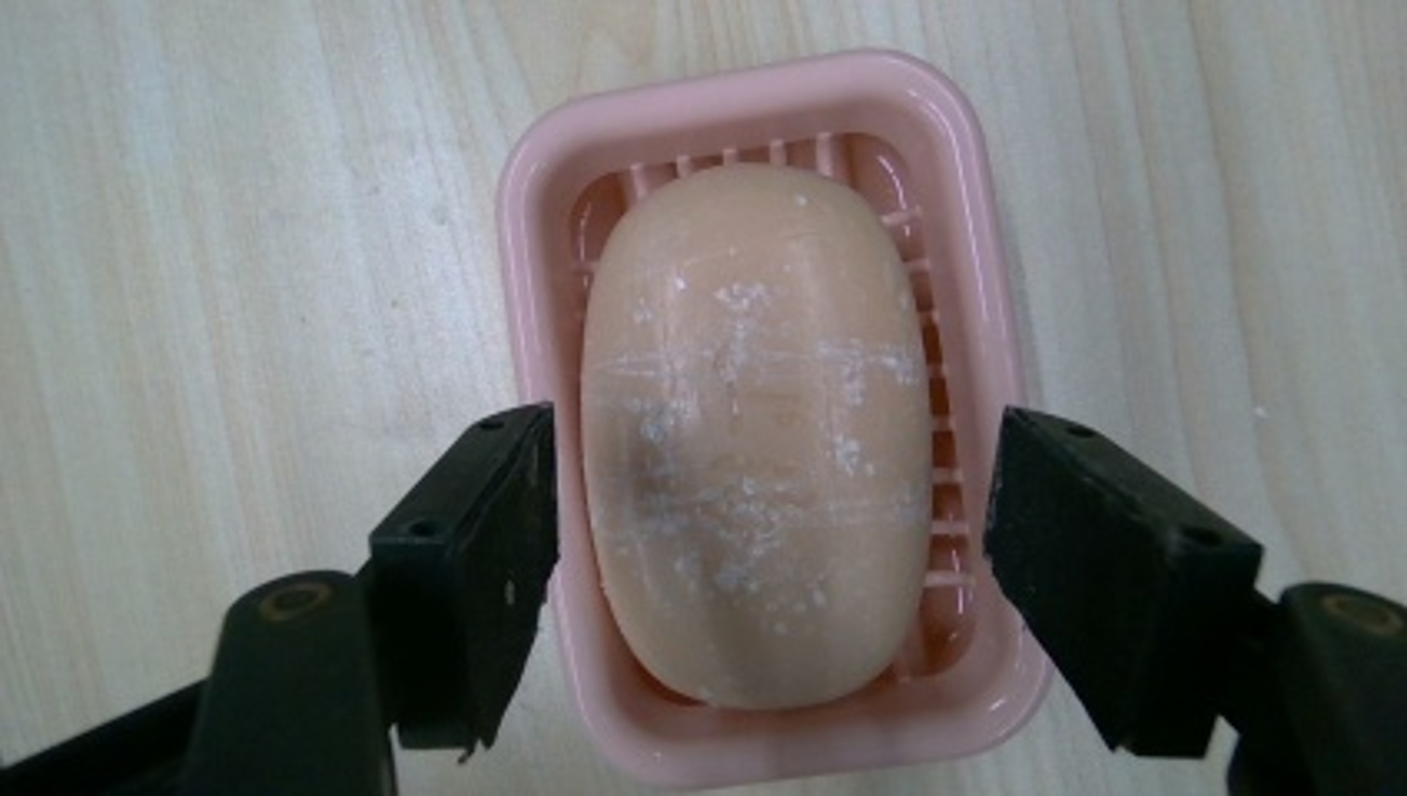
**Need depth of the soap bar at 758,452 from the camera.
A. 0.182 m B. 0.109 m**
B

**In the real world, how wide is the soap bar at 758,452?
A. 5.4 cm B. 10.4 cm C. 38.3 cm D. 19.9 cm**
A

